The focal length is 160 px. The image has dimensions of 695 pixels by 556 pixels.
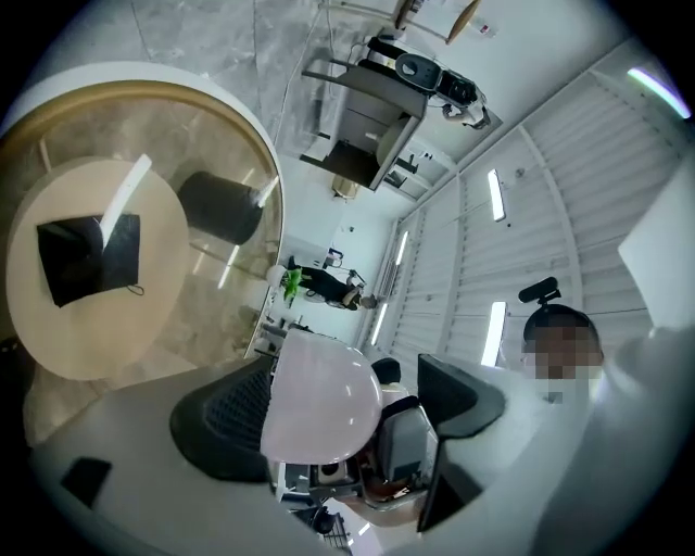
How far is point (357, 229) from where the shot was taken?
597.9cm

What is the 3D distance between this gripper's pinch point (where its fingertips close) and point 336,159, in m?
1.724

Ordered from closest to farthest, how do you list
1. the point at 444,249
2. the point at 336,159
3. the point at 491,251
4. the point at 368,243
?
the point at 336,159 < the point at 491,251 < the point at 444,249 < the point at 368,243

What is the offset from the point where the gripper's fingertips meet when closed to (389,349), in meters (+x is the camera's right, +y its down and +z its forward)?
(1.059, 1.818, 3.898)

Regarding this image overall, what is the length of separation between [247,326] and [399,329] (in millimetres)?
4146

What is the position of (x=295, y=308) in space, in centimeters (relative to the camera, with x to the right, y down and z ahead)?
(-167.1, 100.4, 503.9)

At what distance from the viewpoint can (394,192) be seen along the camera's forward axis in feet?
16.700

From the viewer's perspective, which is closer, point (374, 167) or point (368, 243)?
point (374, 167)

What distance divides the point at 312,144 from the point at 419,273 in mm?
3792

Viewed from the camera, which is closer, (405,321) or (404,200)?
(405,321)

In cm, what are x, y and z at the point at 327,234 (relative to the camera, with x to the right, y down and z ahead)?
(-26.9, -56.1, 205.7)

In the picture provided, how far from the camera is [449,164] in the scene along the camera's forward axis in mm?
3445

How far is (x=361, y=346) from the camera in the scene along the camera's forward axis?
5068 mm

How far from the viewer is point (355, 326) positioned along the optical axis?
5.333 m

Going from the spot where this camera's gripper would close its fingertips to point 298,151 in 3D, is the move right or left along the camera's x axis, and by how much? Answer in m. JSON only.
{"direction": "left", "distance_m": 0.442}

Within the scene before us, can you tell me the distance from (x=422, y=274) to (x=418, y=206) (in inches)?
110.20

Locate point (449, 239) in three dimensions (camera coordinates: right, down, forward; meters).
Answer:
(2.361, -0.896, 3.447)

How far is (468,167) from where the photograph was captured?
3.112m

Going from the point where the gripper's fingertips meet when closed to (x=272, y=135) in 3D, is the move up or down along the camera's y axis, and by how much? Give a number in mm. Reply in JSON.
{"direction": "up", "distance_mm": 896}

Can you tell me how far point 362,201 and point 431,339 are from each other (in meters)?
5.219

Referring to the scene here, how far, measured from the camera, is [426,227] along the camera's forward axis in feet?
15.288

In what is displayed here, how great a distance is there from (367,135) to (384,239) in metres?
5.243

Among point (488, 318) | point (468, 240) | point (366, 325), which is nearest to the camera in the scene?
point (488, 318)

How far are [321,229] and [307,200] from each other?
492mm

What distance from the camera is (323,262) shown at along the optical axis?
2.586m

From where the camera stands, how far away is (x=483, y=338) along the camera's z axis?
1.861 meters

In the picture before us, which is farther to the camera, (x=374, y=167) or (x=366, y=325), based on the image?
(x=366, y=325)
